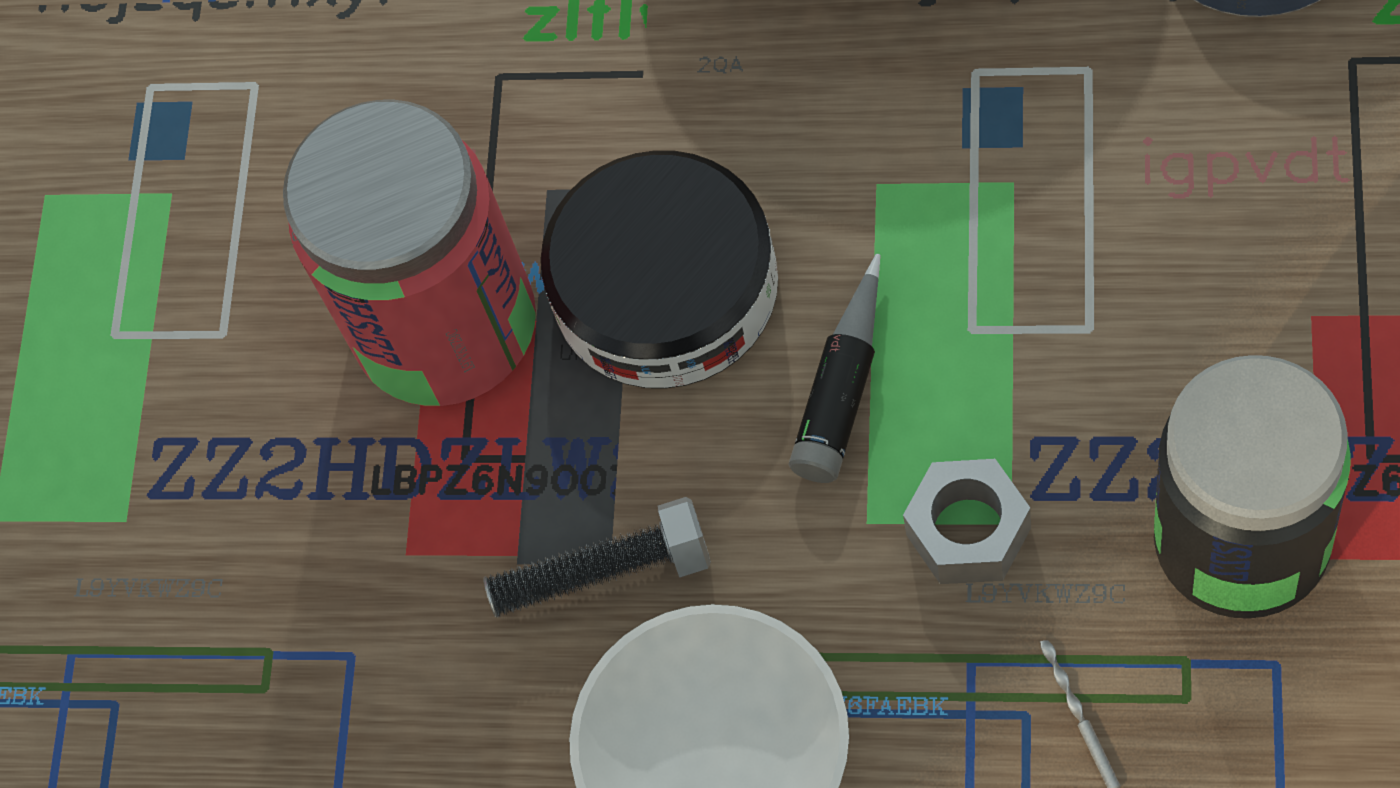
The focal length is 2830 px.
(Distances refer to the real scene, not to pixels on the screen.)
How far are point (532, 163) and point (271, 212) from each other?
10.3 centimetres

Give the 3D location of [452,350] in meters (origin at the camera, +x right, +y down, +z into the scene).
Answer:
(-0.088, -0.016, 1.010)

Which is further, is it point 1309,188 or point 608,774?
point 1309,188

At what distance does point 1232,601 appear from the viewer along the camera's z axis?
0.964 metres

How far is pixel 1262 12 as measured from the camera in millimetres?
1070

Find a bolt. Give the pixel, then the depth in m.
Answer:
(605, 561), 1.002 m

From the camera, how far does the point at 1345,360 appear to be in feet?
3.339

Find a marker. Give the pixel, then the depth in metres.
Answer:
(838, 387), 1.018 metres

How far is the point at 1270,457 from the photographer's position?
903 mm

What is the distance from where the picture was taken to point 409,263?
951mm

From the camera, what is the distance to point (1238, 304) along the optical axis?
3.385 feet

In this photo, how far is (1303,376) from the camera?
2.993 feet

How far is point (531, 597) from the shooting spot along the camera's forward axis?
100.5 cm

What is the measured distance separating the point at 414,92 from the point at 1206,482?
374 mm

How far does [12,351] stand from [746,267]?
0.290 meters

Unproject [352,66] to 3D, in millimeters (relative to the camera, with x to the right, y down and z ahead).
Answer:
(-137, -130, 1119)

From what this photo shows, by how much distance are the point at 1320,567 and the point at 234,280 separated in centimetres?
42.2
